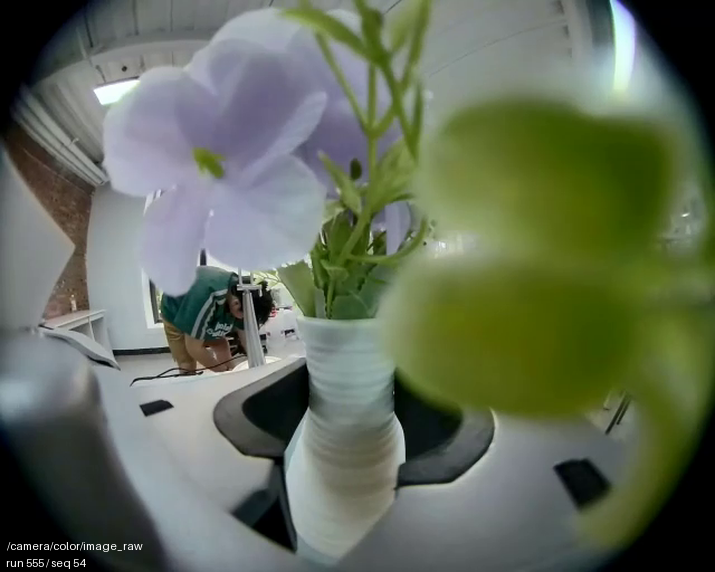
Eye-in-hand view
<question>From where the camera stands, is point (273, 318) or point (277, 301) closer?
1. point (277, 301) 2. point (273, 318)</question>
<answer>2</answer>
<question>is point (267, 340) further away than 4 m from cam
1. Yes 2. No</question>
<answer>2</answer>
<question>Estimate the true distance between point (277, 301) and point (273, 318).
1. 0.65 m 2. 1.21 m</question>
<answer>1</answer>
